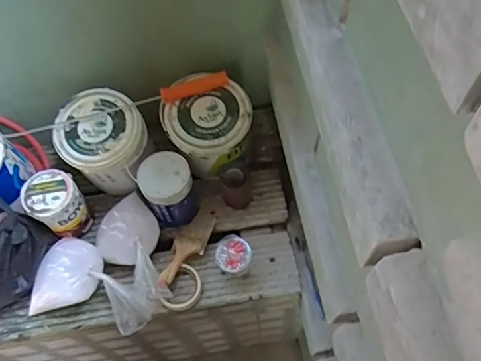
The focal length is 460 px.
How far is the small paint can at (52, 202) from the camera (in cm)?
102.3
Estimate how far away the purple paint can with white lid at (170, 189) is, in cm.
102.1
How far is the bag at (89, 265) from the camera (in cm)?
96.0
